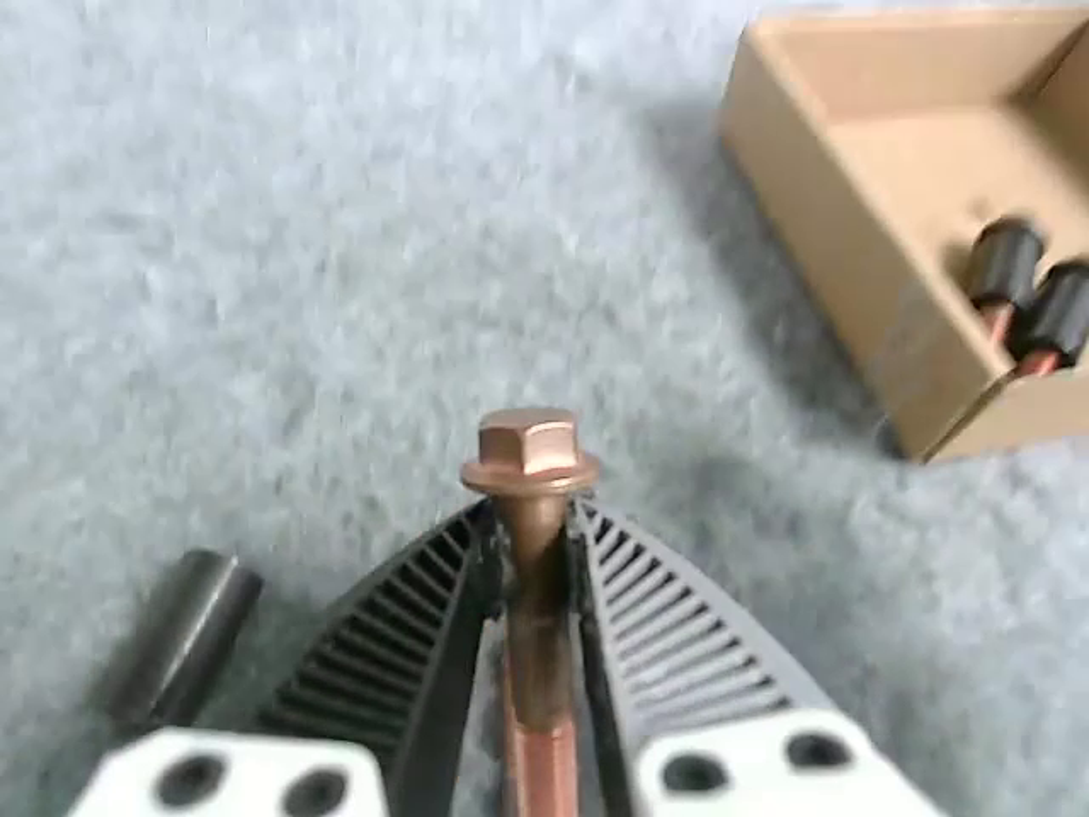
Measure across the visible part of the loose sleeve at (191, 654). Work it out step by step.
Physical size ≈ 1.7 cm
Edge pixels: (140, 629), (221, 668)
Size in pixels = √((221 - 140)² + (668 - 629)²) = 90 px
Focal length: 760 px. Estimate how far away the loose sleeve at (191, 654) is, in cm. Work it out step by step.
Depth = focal length · physical size / size in pixels = 760 · 1.7 / 90 = 14.4 cm
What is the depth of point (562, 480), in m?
0.114
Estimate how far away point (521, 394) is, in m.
0.203
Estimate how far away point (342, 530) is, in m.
0.176
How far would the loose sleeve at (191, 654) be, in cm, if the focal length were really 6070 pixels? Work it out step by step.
Depth = focal length · physical size / size in pixels = 6070 · 1.7 / 90 = 114.7 cm
